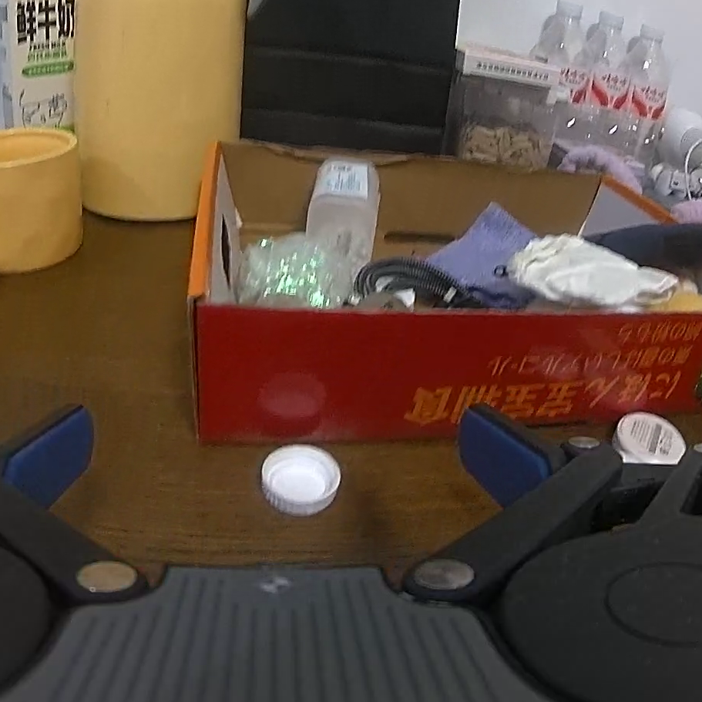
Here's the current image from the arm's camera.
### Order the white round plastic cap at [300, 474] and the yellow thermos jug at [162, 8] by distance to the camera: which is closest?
The white round plastic cap is in front.

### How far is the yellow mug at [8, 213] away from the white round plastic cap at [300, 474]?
~24.2 centimeters

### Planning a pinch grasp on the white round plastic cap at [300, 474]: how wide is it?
Around 3.0 centimeters, I'd say.

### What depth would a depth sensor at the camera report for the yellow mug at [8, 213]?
About 33.2 centimeters from the camera.

